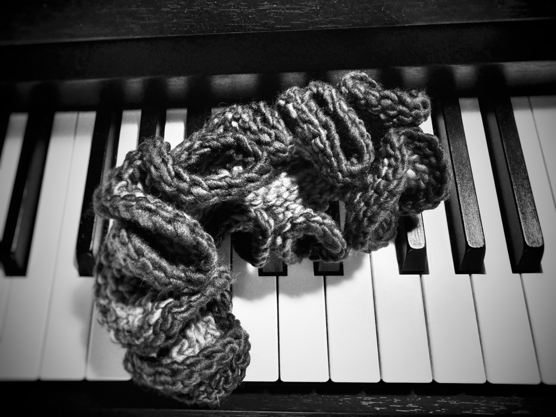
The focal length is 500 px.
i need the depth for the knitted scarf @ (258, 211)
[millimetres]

235 millimetres from the camera.

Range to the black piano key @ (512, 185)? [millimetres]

Looks like 258 millimetres.

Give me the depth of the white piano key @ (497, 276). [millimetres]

Maybe 254 millimetres.

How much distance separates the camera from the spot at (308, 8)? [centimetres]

Maybe 24.7 centimetres.

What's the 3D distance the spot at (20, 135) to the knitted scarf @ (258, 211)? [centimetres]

That's roughly 15.2 centimetres.

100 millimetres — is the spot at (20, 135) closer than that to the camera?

No

